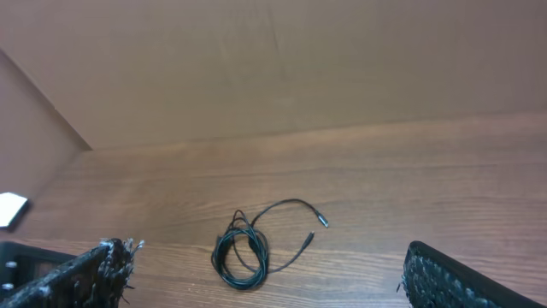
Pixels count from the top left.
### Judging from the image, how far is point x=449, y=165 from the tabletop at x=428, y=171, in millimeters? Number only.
46

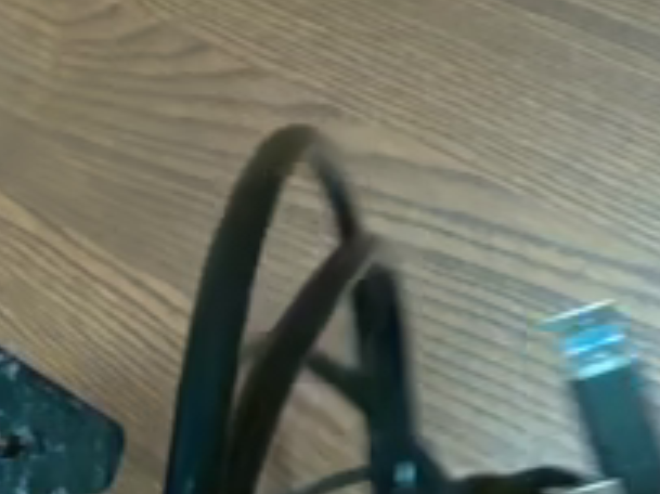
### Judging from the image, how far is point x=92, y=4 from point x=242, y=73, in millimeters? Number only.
105

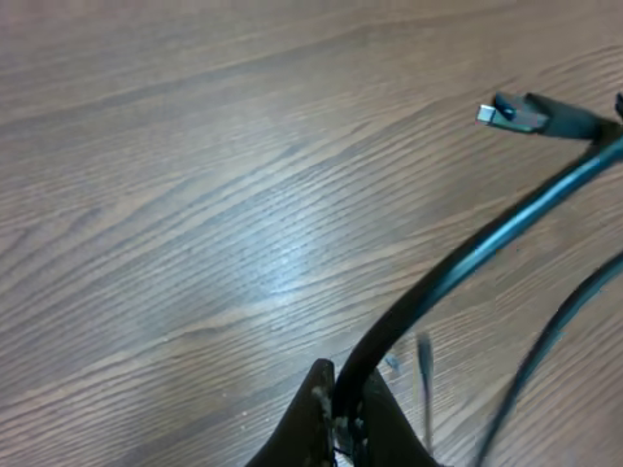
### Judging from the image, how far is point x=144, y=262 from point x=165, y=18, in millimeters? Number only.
231

